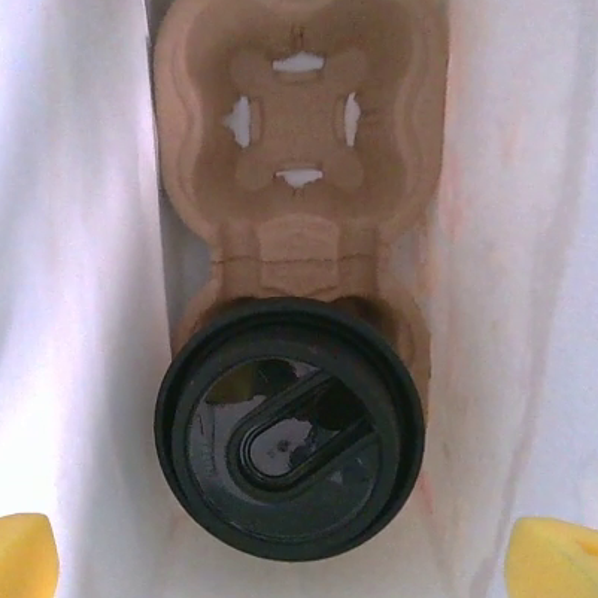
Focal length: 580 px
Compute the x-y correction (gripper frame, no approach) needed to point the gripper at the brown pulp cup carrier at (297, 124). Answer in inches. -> right: 0.2 inches, up: 1.5 inches
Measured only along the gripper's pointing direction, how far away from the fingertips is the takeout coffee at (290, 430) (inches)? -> 3.2 inches
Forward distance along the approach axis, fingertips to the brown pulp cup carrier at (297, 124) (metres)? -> 0.192 metres
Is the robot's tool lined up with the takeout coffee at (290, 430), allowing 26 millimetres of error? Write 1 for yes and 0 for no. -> 0
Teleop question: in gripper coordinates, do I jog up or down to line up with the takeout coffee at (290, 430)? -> down
